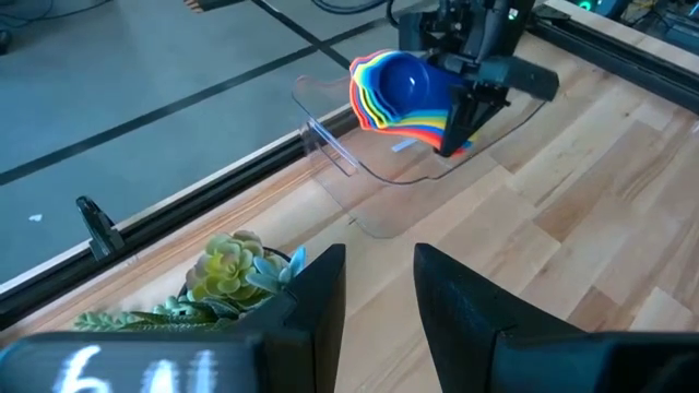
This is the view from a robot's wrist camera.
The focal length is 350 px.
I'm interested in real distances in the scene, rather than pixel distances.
Pixel 435,142 and pixel 417,369 sit about 21.8 cm from each other.
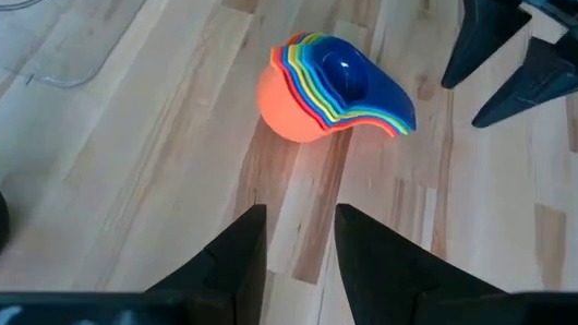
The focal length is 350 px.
Pixel 197,311 and pixel 123,1 sit about 40.9 cm from each other.
